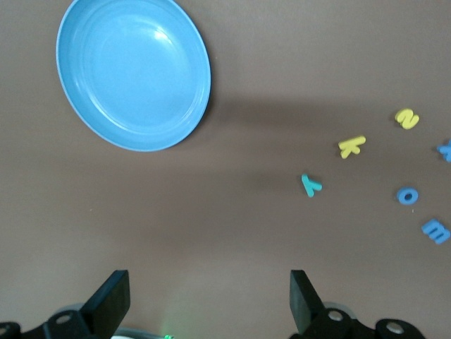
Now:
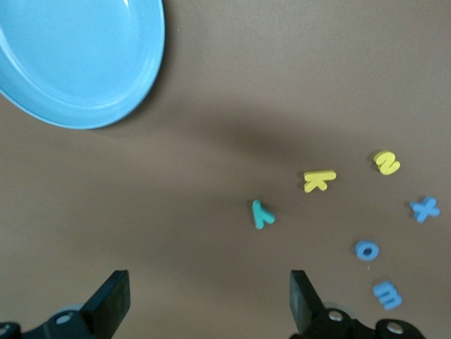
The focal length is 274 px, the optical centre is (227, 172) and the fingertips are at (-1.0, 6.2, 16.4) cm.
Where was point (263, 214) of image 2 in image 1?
[312, 184]
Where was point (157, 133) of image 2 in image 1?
[216, 140]
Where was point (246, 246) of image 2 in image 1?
[303, 213]
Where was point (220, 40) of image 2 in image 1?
[250, 57]
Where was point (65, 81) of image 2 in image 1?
[141, 117]
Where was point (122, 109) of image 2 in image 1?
[188, 127]
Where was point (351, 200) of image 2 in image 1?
[383, 156]
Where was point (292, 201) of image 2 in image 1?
[333, 168]
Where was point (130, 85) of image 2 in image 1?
[189, 108]
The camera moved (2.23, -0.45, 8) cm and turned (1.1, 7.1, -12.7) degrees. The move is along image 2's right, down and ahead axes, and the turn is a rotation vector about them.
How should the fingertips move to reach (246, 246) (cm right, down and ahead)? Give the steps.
In image 1: (303, 213)
Lens distortion: small
With the camera's turn undone = (303, 213) rotated by (-1.1, -7.1, 12.7) degrees = (257, 229)
Parallax in y = 229 - 246 = -17 px
Pixels from centre = 229 - 172 = 57 px
Depth = (focal length * move down - pixels from centre * move ahead) / parallax = (274 * (-0.45) - 57 * 8) / (-17) = (-123.3 - 456) / (-17) = -579.3 / (-17) = 34.1 cm
Right of the camera = (x - centre x) * depth / focal length = (246 - 227) * 34.1 / 274 = 2.4 cm
Down from the camera = (y - centre y) * depth / focal length = (246 - 172) * 34.1 / 274 = 9.2 cm
Offset = (right, down, depth) - fingertips = (2.4, 9.2, 34.1) - (-1.0, 6.2, 16.4) = (3.4, 3.0, 17.7) cm
Would closing now pinch that exact spot? no
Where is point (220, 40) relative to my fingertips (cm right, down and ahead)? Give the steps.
In image 1: (250, 57)
Lens distortion: small
With the camera's turn undone = (250, 57) rotated by (-1.1, -7.1, 12.7) degrees = (240, 68)
Parallax in y = 68 - 40 = 28 px
Pixels from centre = 68 - 172 = -104 px
Depth = (focal length * move down - pixels from centre * move ahead) / parallax = (274 * (-0.45) - (-104) * 8) / 28 = (-123.3 - (-832)) / 28 = 708.7 / 28 = 25.3 cm
Right of the camera = (x - centre x) * depth / focal length = (220 - 227) * 25.3 / 274 = -0.6 cm
Down from the camera = (y - centre y) * depth / focal length = (40 - 172) * 25.3 / 274 = -12.2 cm
Offset = (right, down, depth) - fingertips = (-0.6, -12.2, 25.3) - (-1.0, 6.2, 16.4) = (0.4, -18.4, 8.9) cm
Would closing now pinch that exact spot? no
